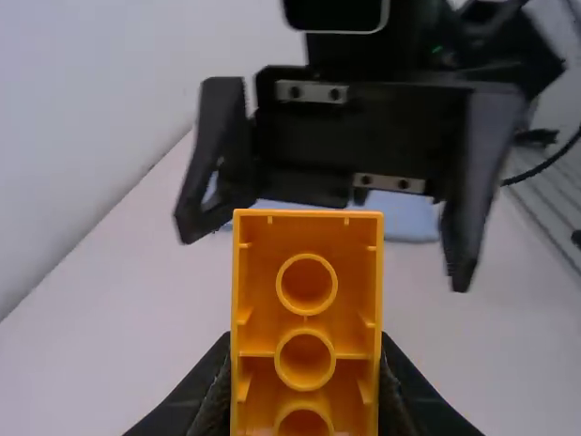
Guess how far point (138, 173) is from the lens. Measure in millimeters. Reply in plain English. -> The camera sees point (138, 173) at a depth of 705 mm.
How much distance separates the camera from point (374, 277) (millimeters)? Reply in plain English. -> Point (374, 277) is at a depth of 75 mm.
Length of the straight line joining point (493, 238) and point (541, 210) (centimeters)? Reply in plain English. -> Point (541, 210) lies at a distance from point (493, 238) of about 9.5 cm.
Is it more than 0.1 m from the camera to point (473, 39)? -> Yes
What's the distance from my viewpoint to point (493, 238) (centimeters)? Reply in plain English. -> In this image, the depth of point (493, 238) is roughly 54.3 cm.
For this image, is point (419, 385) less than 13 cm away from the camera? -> Yes
